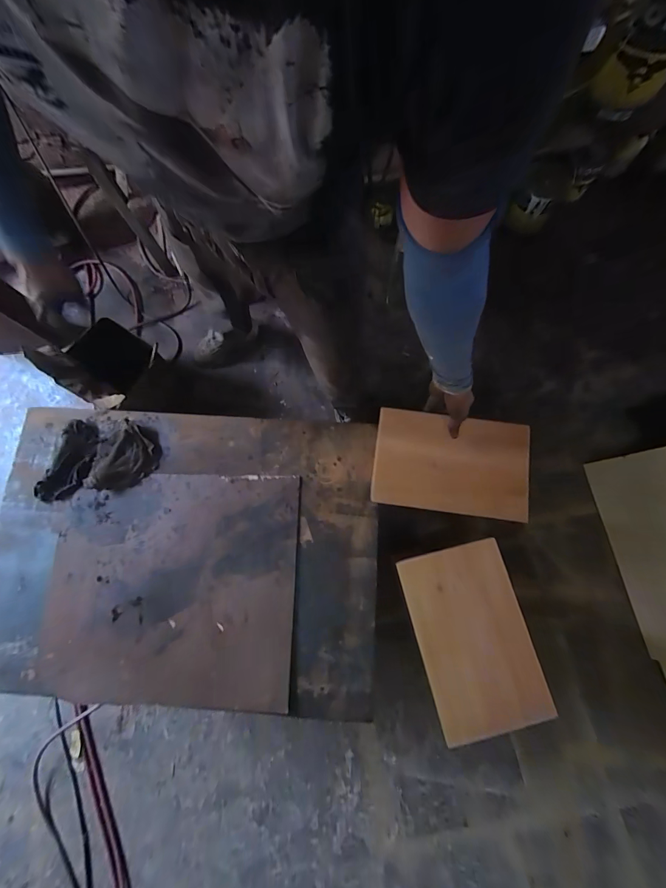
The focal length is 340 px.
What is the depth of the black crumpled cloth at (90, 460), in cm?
80.7
